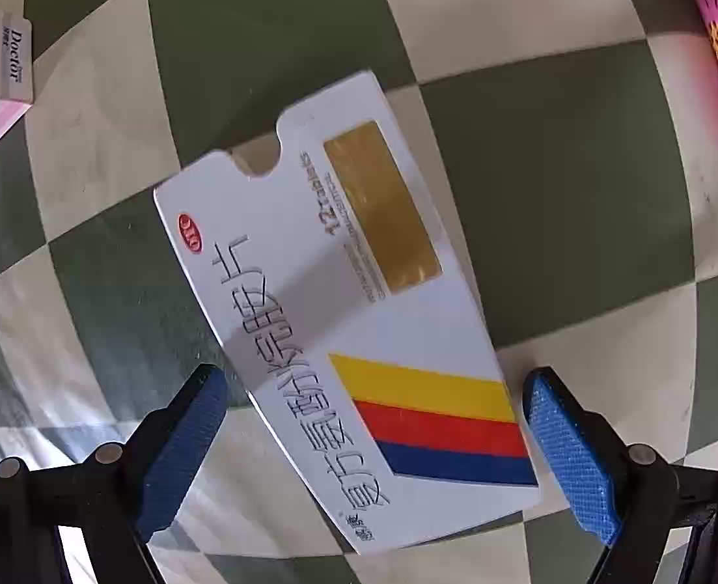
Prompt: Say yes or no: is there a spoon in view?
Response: No, there is no spoon.

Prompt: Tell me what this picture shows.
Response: It shows a white medicine box with coloured stripes lying on a checkered cloth between two gripper fingers.

Prompt: Report the depth difference of the surface at x=113, y=385 with respect to the flat white tablet box located at x=351, y=312. Answer in m. Tell me briefly.
Response: 0.042 meters behind.

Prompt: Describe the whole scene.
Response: A white tablet carton with Chinese lettering and yellow, red and blue stripes lies on a green and cream checkered cloth. Two black gripper fingers with blue pads sit on either side of its lower end. Parts of other colourful items show at the upper left and upper right edges.

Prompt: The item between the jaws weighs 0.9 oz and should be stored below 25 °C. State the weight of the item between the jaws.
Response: It weighs 0.9 oz.

Prompt: From the camera, how far is the surface at x=377, y=331 (m)? Answer in a sentence.
Response: I'd estimate 0.106 meters.

